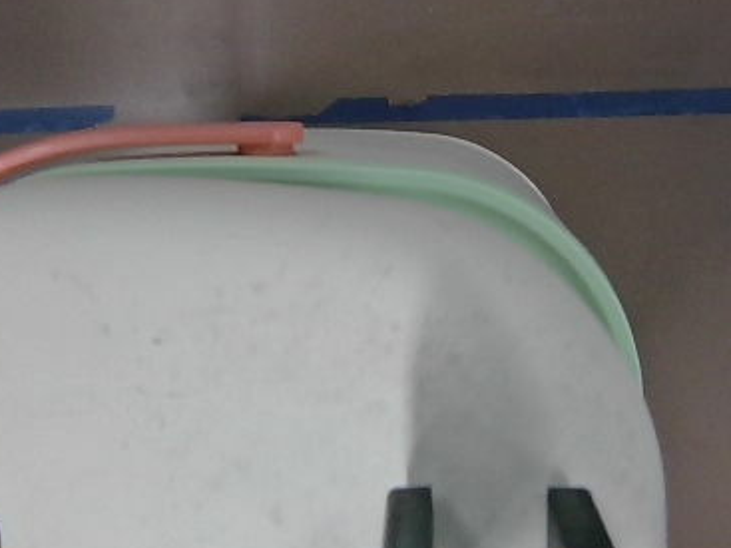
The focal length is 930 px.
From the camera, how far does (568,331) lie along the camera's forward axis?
18.7 cm

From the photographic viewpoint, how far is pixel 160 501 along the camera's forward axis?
0.203 m

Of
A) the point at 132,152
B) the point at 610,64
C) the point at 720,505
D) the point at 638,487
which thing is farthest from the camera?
the point at 720,505

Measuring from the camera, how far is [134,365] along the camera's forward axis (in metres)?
0.199

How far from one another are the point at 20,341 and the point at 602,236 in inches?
9.44

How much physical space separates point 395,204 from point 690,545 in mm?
274

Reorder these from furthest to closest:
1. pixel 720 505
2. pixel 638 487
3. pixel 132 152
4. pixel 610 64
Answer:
pixel 720 505, pixel 610 64, pixel 132 152, pixel 638 487

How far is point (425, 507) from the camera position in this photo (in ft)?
0.504

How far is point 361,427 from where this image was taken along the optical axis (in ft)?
0.620

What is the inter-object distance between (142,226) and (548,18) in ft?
0.698

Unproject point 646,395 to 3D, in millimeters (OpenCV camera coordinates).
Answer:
(117, 51, 385)

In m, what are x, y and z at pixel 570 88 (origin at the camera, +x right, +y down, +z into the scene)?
(0.081, -0.073, 0.357)

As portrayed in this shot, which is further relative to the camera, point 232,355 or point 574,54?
point 574,54

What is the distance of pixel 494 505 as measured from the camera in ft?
0.606

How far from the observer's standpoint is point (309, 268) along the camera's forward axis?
190 millimetres

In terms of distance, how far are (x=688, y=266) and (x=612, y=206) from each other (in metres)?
0.040

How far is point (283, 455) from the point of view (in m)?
0.195

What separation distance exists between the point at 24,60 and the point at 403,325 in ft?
0.851

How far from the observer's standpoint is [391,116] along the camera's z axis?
36.8 cm

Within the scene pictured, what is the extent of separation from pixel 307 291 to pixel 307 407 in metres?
0.024

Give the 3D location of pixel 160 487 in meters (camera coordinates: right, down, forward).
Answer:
(-0.043, 0.045, 0.202)

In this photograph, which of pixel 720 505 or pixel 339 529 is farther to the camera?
pixel 720 505

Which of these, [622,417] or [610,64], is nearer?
[622,417]
